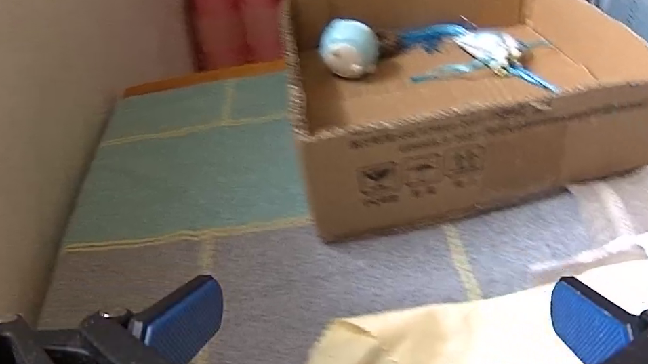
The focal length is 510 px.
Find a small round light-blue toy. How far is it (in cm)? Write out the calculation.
Position in the image: (349, 43)
Endpoints: (319, 42), (378, 55)
Apparent size = √((378 − 319)² + (55 − 42)²) = 60 px
Real size ≈ 4.9 cm
Distance = focal length × real size ÷ apparent size = 510 × 4.9 ÷ 60 = 41.6 cm
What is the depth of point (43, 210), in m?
0.292
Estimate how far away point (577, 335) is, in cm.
11.7
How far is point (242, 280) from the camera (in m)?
0.273
